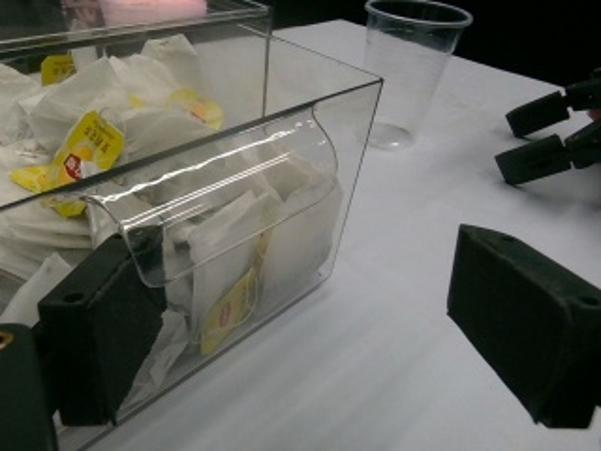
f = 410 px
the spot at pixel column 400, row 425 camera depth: 6 in
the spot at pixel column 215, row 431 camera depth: 6 in
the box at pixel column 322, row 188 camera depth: 6 in
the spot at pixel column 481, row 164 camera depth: 13 in
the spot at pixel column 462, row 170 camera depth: 12 in
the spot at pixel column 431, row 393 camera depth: 7 in
